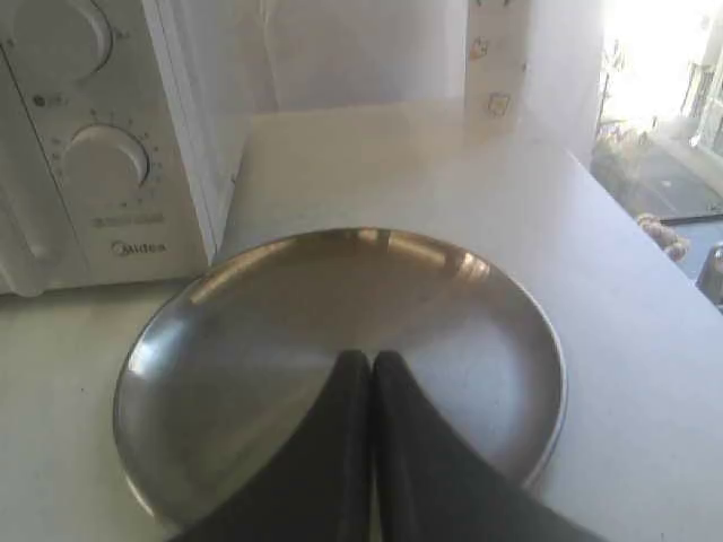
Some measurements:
* **forward distance from the gripper tips along the gripper's pointing direction to the microwave at (x=127, y=107):** 210 mm
* **the microwave at (x=127, y=107) offset left or right of the jaws:** left by 122 mm
* **the microwave at (x=127, y=107) vertical offset from gripper line, gripper frame:** up by 38 mm
